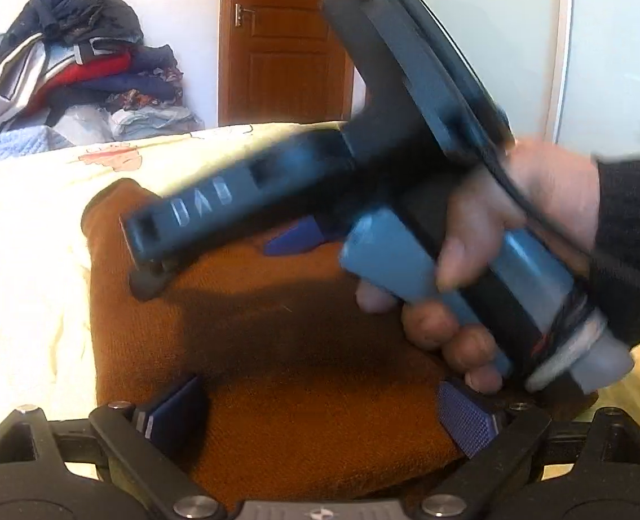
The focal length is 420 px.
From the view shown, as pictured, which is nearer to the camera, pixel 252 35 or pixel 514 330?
pixel 514 330

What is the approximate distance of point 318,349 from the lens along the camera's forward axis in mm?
165

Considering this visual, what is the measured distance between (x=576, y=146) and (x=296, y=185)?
97.6 cm

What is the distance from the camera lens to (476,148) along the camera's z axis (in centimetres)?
12.1

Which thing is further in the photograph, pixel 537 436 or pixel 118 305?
pixel 118 305

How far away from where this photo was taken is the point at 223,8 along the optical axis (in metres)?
2.077

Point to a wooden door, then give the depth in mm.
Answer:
(291, 13), 2268 mm

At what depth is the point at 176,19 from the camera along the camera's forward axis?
1.974 metres

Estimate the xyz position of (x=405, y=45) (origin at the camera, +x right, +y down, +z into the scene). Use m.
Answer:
(0.026, -0.066, 0.116)

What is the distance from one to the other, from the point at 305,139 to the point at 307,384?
0.086 meters

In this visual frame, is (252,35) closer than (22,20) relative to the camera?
No

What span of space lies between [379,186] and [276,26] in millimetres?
2549

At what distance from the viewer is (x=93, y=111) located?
161.5 cm

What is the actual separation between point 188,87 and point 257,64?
0.435 m

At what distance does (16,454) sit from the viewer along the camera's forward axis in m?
0.071

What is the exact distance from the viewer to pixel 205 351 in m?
0.157

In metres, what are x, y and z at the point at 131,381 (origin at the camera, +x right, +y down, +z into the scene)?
(-0.072, 0.046, 0.145)

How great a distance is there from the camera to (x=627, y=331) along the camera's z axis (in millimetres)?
132
